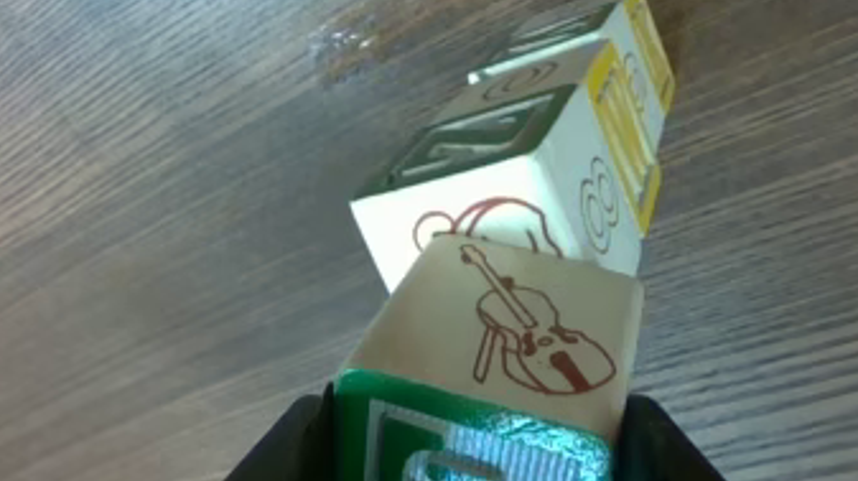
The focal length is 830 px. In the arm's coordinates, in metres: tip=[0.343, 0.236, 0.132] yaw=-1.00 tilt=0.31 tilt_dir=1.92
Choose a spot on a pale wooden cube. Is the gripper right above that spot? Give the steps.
Pale wooden cube: pixel (528, 171)
Spot straight below the gripper: (476, 435)
Offset right in the picture ≈ 0.000 m
Offset up in the picture ≈ 0.024 m
Picture right, in the arm's axes = (cos(yaw), sin(yaw)) = (cos(-1.00), sin(-1.00)) = (0.540, -0.841)
Picture up, in the arm's axes = (-sin(yaw), cos(yaw)) = (0.841, 0.540)
Move = offset right × picture right + offset up × picture up = 0.000 × (0.540, -0.841) + 0.024 × (0.841, 0.540) = (0.020, 0.013) m
Goal = tip + move = (0.343, 0.236) + (0.020, 0.013) = (0.363, 0.249) m
Distance to move = √(0.020² + 0.013²) = 0.024 m
Lined up (within 0.02 m)? 0.024 ≥ 0.02, so no
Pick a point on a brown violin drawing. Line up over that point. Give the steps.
Brown violin drawing: pixel (556, 362)
Spot straight below the gripper: (476, 435)
Offset right in the picture ≈ 0.008 m
Offset up in the picture ≈ 0.009 m
Picture right, in the arm's axes = (cos(yaw), sin(yaw)) = (cos(-1.00), sin(-1.00)) = (0.540, -0.841)
Picture up, in the arm's axes = (-sin(yaw), cos(yaw)) = (0.841, 0.540)
Move = offset right × picture right + offset up × picture up = 0.008 × (0.540, -0.841) + 0.009 × (0.841, 0.540) = (0.012, -0.002) m
Goal = tip + move = (0.343, 0.236) + (0.012, -0.002) = (0.355, 0.234) m
Distance to move = √(0.012² + (-0.002)²) = 0.012 m
Lined up before moving (within 0.02 m)? 0.012 < 0.02, so yes
